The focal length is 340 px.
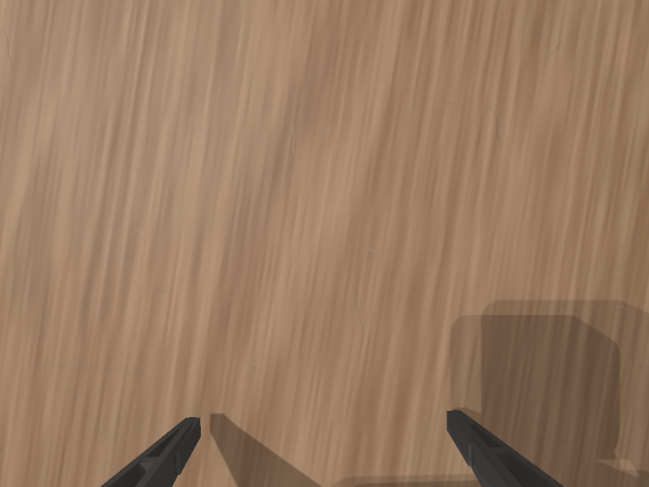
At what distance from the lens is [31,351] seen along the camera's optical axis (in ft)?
0.404

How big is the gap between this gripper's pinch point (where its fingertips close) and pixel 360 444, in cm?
2.1

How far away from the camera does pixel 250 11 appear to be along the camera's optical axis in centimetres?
12.2

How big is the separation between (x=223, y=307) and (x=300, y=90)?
0.083 m

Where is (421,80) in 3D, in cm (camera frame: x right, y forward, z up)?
(3.5, 12.2, 5.9)

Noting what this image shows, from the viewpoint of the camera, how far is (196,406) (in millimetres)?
124

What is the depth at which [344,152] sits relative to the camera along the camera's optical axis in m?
0.122

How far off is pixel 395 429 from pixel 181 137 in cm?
13.2

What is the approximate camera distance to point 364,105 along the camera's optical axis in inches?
4.81

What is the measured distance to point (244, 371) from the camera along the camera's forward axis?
123mm

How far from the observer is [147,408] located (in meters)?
0.124

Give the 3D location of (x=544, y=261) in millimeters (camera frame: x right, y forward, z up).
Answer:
(80, 123, -6)

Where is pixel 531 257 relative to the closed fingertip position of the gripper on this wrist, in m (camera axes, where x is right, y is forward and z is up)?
(0.076, 0.008, 0.056)

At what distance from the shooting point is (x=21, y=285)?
0.123 metres

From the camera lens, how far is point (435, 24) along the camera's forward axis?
0.399ft

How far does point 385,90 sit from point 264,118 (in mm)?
45

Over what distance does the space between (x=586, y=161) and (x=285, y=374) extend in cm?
13.4

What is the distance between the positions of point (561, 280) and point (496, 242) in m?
0.027

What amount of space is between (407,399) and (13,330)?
0.478 ft

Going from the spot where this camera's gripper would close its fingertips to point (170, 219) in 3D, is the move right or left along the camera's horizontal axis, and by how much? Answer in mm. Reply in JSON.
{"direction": "left", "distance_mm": 56}

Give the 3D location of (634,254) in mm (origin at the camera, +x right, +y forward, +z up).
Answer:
(113, 123, -4)
